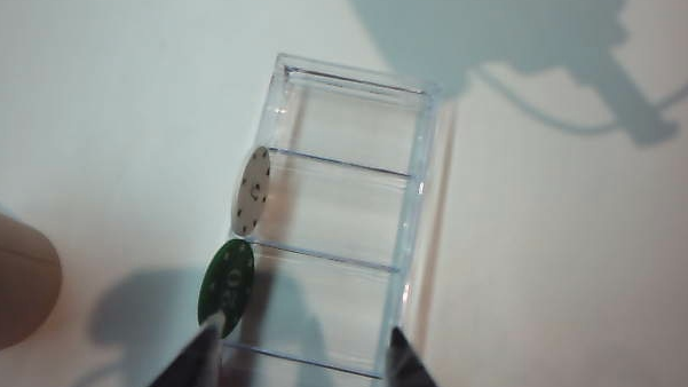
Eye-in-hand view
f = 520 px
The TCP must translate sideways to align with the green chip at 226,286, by 4 cm left.
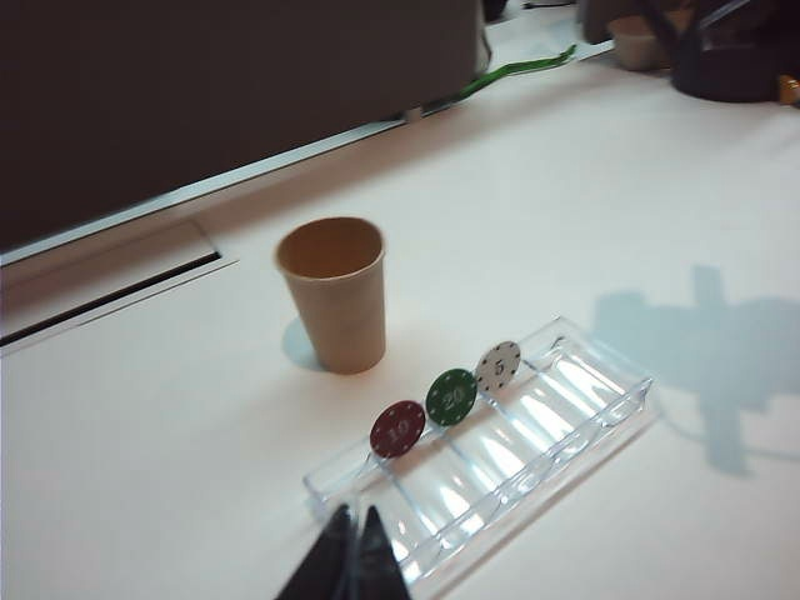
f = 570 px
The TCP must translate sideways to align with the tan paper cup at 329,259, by 5 cm left.
